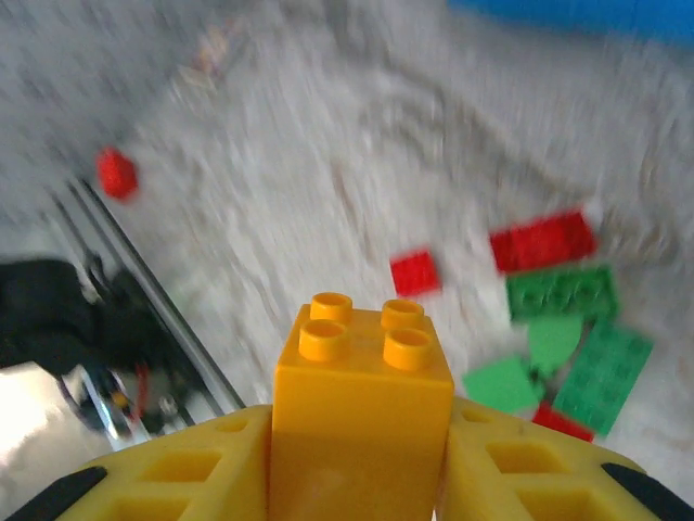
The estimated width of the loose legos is 30 millimetres.
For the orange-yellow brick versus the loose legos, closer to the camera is the orange-yellow brick.
